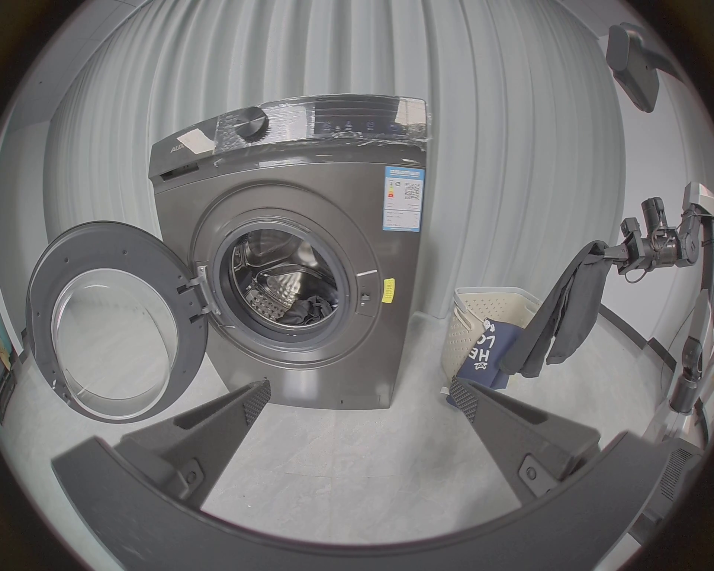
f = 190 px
Camera-to-point 280,166 range, in meters?
0.282

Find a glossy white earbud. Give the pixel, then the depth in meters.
not in frame

Let me know the depth of point 488,219. Answer in meters.
0.832

Can the camera see the drum right now? Reply YES or NO.
YES

